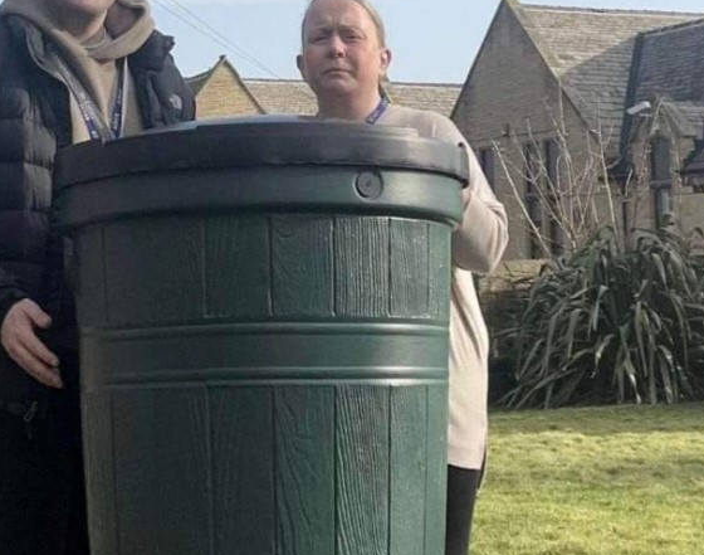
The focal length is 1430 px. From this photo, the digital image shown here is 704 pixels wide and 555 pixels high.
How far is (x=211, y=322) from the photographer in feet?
6.54

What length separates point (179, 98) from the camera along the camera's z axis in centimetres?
297

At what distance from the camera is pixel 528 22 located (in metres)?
27.3

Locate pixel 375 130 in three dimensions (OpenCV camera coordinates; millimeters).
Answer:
(32, -208, 2045)

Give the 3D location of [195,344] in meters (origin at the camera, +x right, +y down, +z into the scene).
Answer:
(-0.22, 0.09, 2.00)

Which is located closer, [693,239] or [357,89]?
[357,89]

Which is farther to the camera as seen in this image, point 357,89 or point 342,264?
point 357,89

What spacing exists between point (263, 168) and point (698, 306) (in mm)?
12810

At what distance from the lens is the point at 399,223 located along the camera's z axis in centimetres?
209

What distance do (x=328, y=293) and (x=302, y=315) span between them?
0.05m

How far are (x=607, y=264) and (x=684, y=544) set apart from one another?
852cm

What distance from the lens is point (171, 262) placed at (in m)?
2.03

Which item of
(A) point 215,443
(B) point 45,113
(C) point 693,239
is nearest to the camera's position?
(A) point 215,443

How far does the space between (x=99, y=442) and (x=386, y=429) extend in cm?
43

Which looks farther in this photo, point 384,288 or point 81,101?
point 81,101

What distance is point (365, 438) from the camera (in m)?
2.03

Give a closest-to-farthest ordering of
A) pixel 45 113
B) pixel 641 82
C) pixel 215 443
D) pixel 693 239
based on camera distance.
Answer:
pixel 215 443 < pixel 45 113 < pixel 693 239 < pixel 641 82

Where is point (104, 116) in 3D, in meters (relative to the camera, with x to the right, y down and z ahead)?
(-0.48, -0.31, 2.77)

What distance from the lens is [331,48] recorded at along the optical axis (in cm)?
266

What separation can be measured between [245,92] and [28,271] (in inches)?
1228

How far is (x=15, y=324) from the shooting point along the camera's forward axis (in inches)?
92.1

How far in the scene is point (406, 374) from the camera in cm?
208

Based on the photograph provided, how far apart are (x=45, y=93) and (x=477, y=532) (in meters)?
4.33
